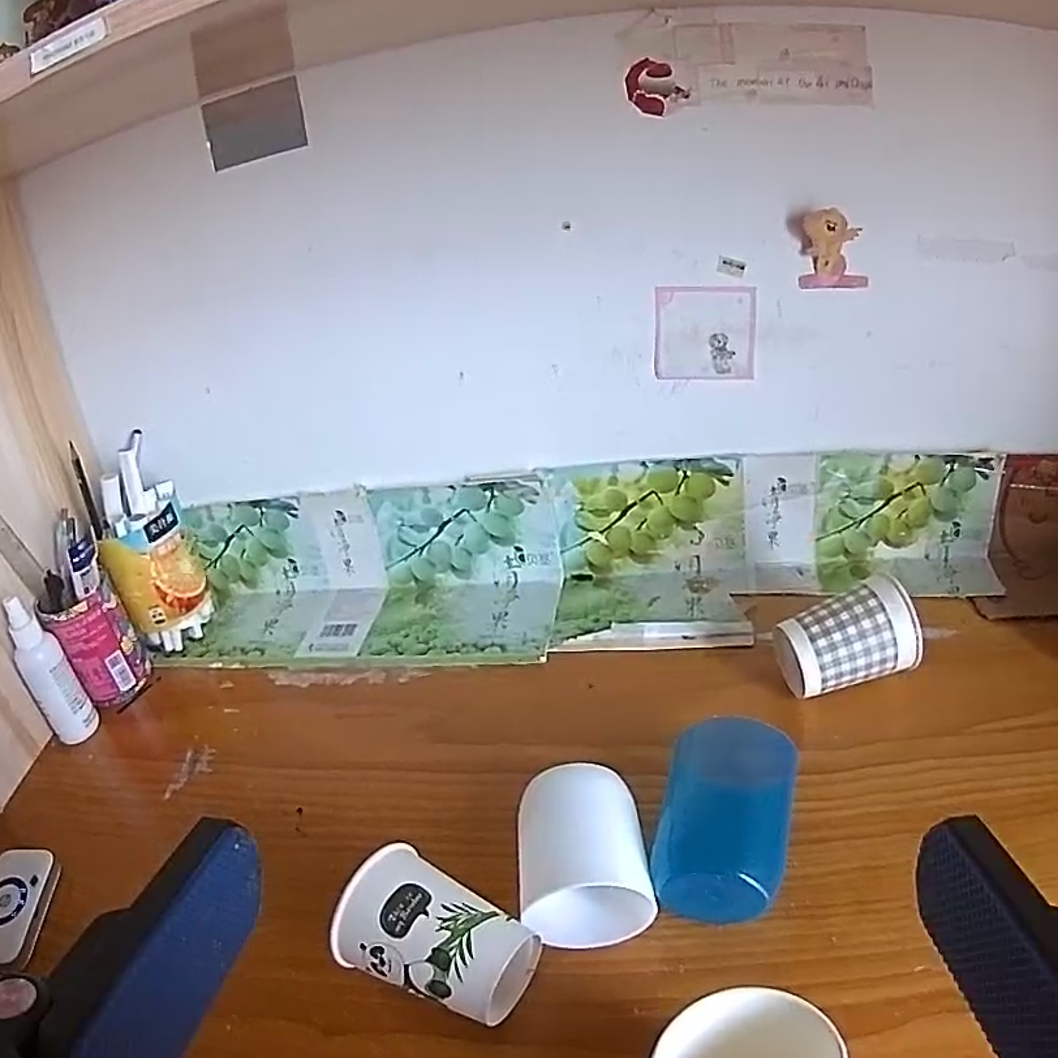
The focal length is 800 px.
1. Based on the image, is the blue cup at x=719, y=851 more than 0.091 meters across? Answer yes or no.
no
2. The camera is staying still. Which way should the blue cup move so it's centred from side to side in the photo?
left
